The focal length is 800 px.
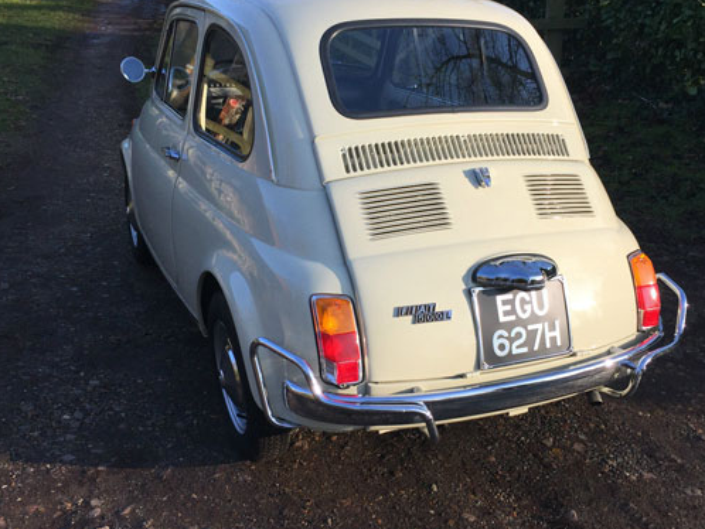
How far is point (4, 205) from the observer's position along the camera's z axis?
711cm

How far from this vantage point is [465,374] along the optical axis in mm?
3107

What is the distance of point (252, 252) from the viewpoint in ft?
10.9

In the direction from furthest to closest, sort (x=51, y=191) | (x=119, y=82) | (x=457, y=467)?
(x=119, y=82) > (x=51, y=191) > (x=457, y=467)

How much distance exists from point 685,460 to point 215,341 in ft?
7.45

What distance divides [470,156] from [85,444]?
2.25m

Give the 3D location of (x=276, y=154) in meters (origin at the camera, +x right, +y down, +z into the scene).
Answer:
(-0.32, -0.46, 3.41)

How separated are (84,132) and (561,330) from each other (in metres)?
7.70

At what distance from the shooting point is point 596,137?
27.3 feet

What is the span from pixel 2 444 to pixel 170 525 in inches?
42.5

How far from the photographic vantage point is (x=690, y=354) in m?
4.56

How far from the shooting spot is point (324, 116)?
11.4 feet

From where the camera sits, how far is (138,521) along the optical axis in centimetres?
333

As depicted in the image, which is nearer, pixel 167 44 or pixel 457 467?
pixel 457 467

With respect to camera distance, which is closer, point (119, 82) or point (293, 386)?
point (293, 386)

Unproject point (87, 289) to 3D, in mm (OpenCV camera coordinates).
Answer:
(-1803, 169, 5516)

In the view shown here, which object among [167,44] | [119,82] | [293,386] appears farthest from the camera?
[119,82]

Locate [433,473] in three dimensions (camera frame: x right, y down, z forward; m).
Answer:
(0.37, 0.94, 3.60)

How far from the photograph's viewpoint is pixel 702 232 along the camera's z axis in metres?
6.25

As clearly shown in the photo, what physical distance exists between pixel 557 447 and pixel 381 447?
32.7 inches

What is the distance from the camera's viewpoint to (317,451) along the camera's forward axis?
376 centimetres

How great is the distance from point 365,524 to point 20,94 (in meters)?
9.46

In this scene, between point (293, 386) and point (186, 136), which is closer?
point (293, 386)
